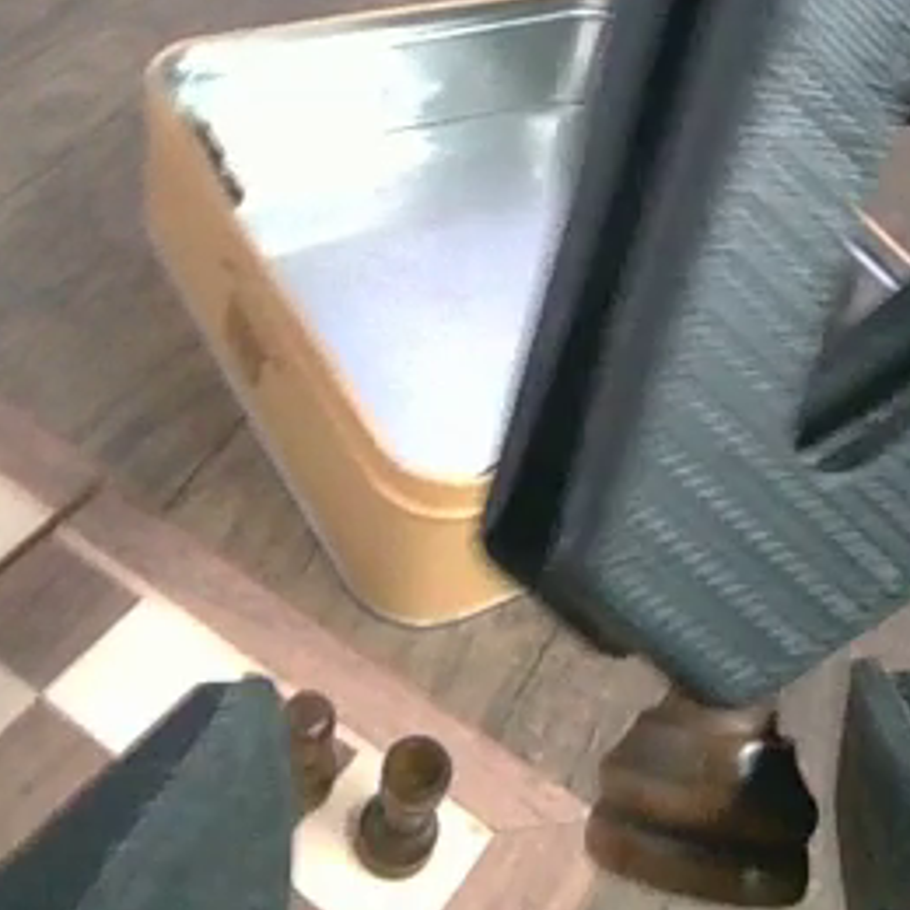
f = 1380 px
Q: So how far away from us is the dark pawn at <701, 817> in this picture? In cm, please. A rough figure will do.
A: 9 cm
